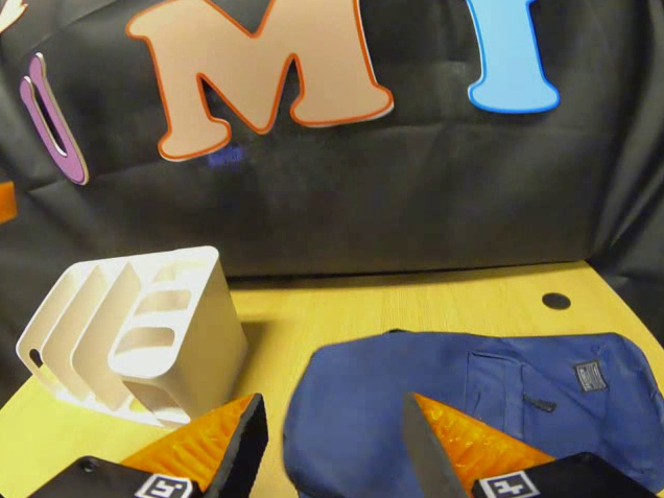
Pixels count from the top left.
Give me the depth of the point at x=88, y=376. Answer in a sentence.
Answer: The point at x=88, y=376 sits about 35.7 centimeters away.
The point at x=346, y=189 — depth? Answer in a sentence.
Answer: I'd say 48.4 centimeters.
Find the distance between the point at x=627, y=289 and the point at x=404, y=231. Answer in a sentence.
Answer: I'd say 51.5 centimeters.
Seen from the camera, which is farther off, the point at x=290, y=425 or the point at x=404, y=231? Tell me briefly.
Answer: Farther: the point at x=404, y=231
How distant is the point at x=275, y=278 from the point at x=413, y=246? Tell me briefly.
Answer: Just about 29.7 centimeters.
